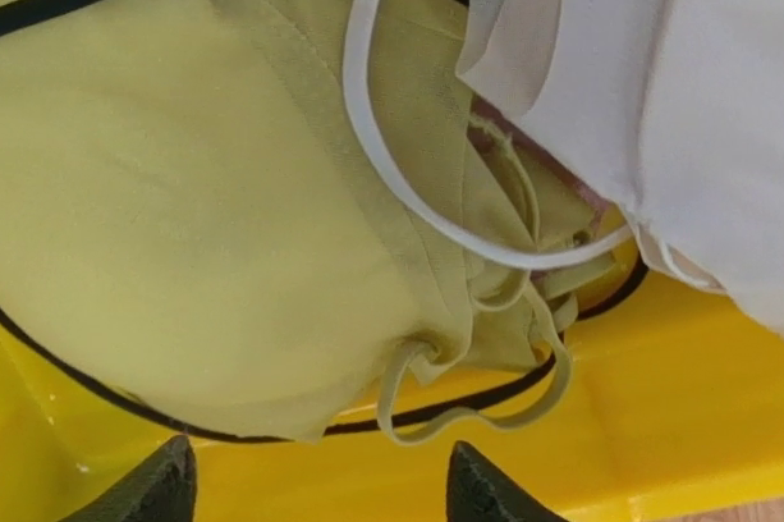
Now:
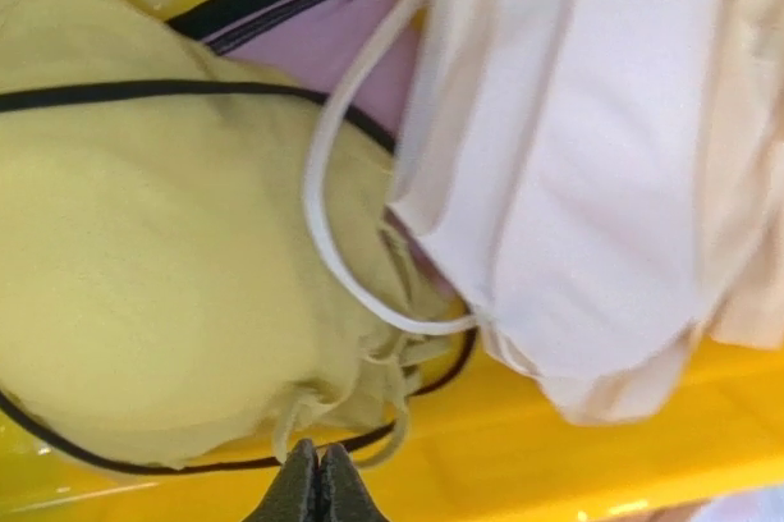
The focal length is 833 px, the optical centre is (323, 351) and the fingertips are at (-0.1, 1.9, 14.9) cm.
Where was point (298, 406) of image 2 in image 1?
[404, 368]
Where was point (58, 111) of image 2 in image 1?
[17, 37]
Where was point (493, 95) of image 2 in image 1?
out of view
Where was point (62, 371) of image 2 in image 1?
[107, 346]
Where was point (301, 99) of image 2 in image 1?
out of view
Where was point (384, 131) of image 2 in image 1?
out of view
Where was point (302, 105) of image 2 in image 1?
out of view
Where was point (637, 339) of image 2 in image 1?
out of view
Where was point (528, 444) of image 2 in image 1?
[738, 368]
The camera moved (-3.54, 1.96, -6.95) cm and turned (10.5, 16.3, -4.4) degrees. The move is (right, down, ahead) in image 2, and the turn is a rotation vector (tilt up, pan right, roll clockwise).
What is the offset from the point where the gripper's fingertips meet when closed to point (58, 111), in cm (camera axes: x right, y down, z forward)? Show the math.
In image 1: (17, 37)
Lens distortion: small
Corrected for the turn = (17, 37) rotated by (-10.5, -16.3, 4.4) degrees = (-240, 134)
Shift in x = -240 - 58 = -298 px
Pixels from centre = -240 - 323 = -563 px
Depth = (focal length × move right - pixels from centre × move ahead) / shift = (833 × (-3.54) - (-563) × (-6.95)) / (-298) = (-2948.82 - 3912.85) / (-298) = -6861.67 / (-298) = 23.0 cm
Right of the camera = (x - centre x) × depth / focal length = (58 - 323) × 23.0 / 833 = -7.3 cm
Down from the camera = (y - centre y) × depth / focal length = (111 - 351) × 23.0 / 833 = -6.6 cm
Offset = (right, down, depth) - fingertips = (-7.3, -6.6, 23.0) - (-0.1, 1.9, 14.9) = (-7.2, -8.5, 8.1) cm
Between the fingers? no
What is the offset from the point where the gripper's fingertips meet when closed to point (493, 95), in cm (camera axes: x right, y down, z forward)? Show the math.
In image 1: out of view, so can't triangulate
Depth ≈ 23.8 cm
Right of the camera = (x - centre x) × depth / focal length = (493 - 323) × 23.8 / 833 = 4.9 cm
Down from the camera = (y - centre y) × depth / focal length = (95 - 351) × 23.8 / 833 = -7.3 cm
Offset = (right, down, depth) - fingertips = (4.9, -7.3, 23.8) - (-0.1, 1.9, 14.9) = (5.0, -9.2, 8.9) cm
Between the fingers? no
